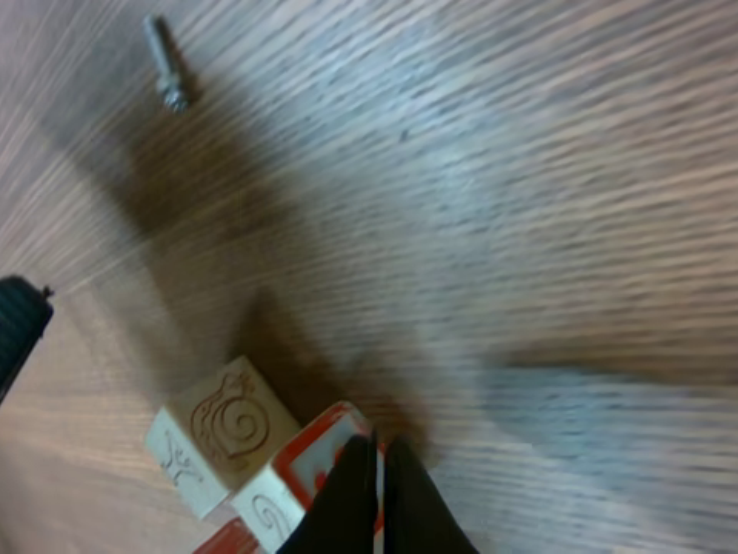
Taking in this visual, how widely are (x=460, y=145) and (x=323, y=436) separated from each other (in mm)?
69

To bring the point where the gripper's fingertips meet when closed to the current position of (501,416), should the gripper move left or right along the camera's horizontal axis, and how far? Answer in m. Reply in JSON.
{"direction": "right", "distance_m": 0.026}

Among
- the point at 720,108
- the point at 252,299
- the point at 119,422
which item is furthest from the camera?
the point at 119,422

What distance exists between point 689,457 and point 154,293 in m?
0.162

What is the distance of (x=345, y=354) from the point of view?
128 mm

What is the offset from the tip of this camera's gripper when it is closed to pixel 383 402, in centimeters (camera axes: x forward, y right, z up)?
(3.0, 0.2, 0.3)

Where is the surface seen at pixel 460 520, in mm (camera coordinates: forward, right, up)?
(124, 23, -61)

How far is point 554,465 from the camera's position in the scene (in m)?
0.101

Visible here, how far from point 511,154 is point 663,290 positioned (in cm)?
3.3

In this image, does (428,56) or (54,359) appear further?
(54,359)

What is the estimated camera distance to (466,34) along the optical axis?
81 millimetres

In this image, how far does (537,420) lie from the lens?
0.099 m

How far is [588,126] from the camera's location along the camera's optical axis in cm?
7.5

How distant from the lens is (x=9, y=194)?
227 mm

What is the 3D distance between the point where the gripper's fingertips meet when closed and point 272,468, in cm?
2.6

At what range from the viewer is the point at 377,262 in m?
0.110

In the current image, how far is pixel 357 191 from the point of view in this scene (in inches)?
4.20

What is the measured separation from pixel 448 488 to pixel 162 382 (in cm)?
12.8

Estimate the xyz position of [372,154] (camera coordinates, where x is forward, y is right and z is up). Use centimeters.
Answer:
(10.1, 0.1, 2.5)

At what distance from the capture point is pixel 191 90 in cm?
12.7

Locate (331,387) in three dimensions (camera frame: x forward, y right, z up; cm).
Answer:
(13.6, -1.0, -3.0)

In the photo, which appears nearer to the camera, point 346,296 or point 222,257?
point 346,296

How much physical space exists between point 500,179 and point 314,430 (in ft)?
0.223

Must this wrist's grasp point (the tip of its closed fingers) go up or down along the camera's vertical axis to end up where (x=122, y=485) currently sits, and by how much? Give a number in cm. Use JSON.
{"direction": "down", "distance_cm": 8.2}

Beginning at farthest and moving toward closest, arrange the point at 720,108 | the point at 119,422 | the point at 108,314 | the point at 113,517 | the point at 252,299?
the point at 113,517 > the point at 119,422 > the point at 108,314 > the point at 252,299 > the point at 720,108

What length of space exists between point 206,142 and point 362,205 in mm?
51

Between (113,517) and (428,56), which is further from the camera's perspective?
(113,517)
